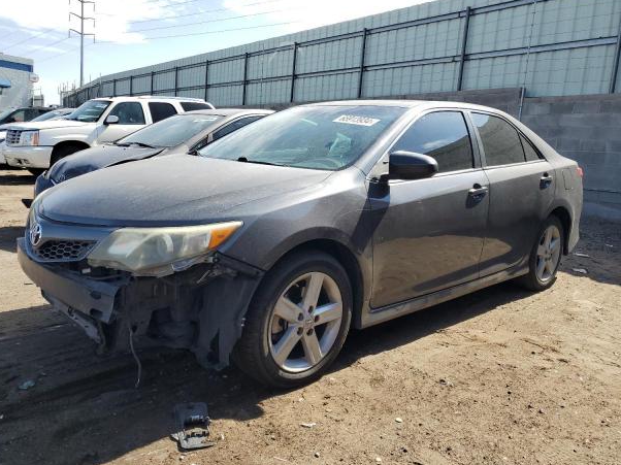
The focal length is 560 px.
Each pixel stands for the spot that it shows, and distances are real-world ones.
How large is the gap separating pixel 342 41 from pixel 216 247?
15174mm

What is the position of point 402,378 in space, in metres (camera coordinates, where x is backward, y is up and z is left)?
(-3.35, -0.88, -0.56)

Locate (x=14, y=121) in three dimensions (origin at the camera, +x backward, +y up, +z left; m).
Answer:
(-16.87, 3.39, 8.98)

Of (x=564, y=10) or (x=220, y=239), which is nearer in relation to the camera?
(x=220, y=239)

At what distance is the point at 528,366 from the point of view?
3634 mm

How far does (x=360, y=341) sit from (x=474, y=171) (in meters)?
1.52

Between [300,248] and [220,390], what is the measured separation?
91 centimetres

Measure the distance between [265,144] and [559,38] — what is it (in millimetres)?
9292

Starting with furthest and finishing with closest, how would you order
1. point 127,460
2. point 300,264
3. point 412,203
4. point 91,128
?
point 91,128 → point 412,203 → point 300,264 → point 127,460

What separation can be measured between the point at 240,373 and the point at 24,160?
942 centimetres

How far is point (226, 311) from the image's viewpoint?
273cm

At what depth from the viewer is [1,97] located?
25.0 m

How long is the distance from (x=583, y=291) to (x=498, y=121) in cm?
201

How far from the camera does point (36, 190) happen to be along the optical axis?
245 inches

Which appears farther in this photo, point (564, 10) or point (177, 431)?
point (564, 10)

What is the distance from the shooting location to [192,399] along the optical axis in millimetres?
2968

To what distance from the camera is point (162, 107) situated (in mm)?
10434

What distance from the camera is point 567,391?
10.9 feet

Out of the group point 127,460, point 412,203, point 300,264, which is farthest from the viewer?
point 412,203

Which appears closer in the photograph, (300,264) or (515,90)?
(300,264)

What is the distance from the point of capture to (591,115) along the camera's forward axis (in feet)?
31.4

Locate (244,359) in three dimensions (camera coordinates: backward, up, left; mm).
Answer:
(-2872, -657, 339)

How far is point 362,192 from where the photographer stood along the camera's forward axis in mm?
3299
